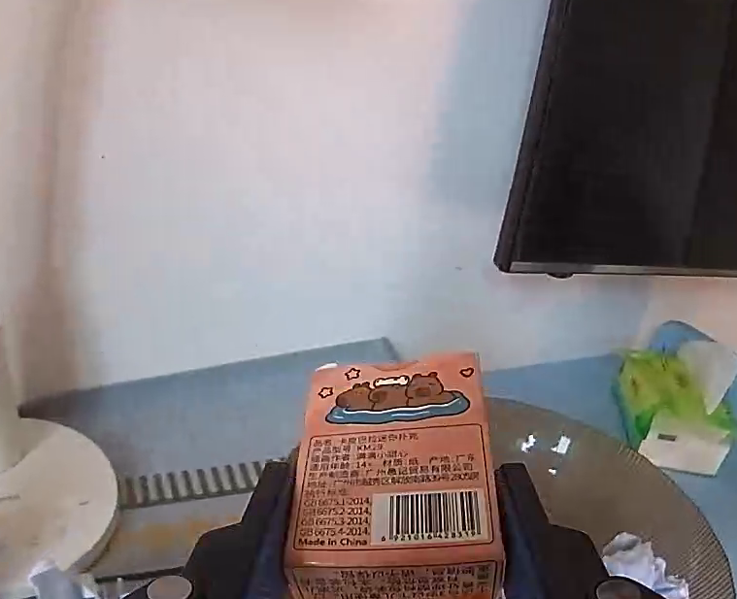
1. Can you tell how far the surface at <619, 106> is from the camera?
I'd estimate 0.399 metres.
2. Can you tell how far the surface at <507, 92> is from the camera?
I'd estimate 0.473 metres.
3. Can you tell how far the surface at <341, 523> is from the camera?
I'd estimate 0.104 metres.
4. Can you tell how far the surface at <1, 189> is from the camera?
I'd estimate 0.337 metres.
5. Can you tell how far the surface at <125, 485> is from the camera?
I'd estimate 0.369 metres.
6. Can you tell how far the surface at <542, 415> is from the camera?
I'd estimate 0.405 metres.
